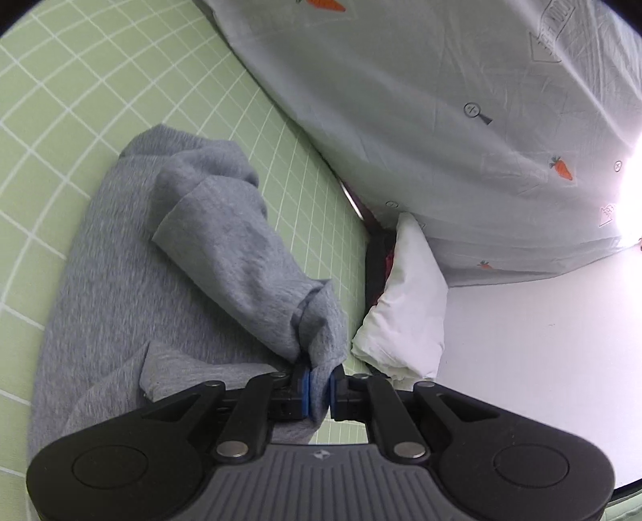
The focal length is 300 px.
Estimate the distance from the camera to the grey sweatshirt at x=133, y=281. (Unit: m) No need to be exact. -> Approx. 0.16 m.
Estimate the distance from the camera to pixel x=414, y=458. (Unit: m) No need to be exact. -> Approx. 0.06 m.
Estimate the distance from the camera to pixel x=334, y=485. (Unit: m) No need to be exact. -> Approx. 0.05 m.
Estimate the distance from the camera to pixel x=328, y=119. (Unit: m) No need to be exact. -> Approx. 0.41 m.
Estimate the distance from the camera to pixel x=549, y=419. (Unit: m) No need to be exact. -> Approx. 0.50 m.
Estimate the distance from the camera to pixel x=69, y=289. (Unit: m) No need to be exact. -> Approx. 0.13 m.
